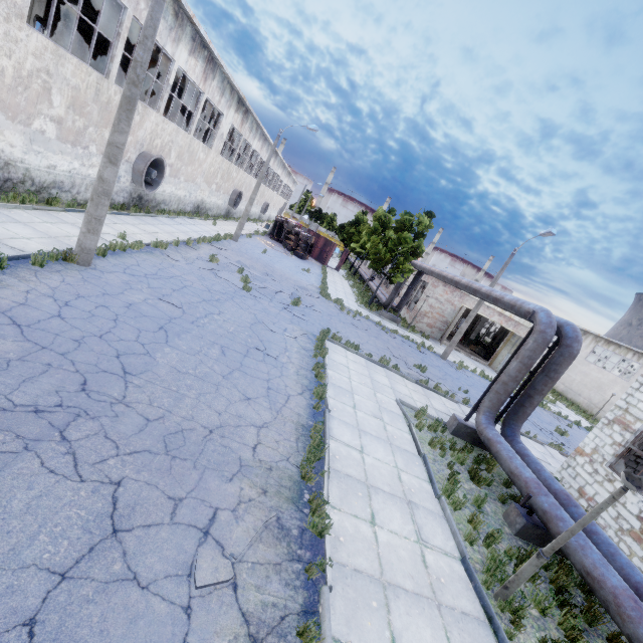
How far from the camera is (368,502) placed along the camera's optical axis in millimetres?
6473

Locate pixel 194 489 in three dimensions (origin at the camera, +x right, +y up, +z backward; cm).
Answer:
(-194, -257, -492)

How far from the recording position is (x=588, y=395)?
3453 centimetres

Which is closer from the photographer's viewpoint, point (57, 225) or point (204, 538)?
point (204, 538)

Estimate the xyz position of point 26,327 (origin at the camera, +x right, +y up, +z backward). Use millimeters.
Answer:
(-5768, -108, -6289)

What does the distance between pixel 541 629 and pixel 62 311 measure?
37.3ft

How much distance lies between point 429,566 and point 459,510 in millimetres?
2389

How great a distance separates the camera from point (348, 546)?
210 inches

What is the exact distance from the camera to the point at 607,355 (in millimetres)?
51594

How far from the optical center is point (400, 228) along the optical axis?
26062mm

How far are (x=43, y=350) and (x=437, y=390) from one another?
48.0ft

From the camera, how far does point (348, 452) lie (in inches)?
302

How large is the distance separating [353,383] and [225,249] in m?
13.9

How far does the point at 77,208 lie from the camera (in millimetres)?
14320

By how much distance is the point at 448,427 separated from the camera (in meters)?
11.9

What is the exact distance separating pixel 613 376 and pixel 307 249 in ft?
113

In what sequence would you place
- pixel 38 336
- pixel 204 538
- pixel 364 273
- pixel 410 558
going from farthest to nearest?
pixel 364 273
pixel 38 336
pixel 410 558
pixel 204 538

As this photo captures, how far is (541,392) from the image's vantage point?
1051 cm

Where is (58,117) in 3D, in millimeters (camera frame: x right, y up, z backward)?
(-9608, 7477, -11758)

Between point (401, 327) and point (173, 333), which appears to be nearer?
point (173, 333)

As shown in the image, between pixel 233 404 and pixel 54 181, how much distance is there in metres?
12.8

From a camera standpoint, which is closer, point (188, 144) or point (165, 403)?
point (165, 403)

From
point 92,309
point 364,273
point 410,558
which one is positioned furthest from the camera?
point 364,273
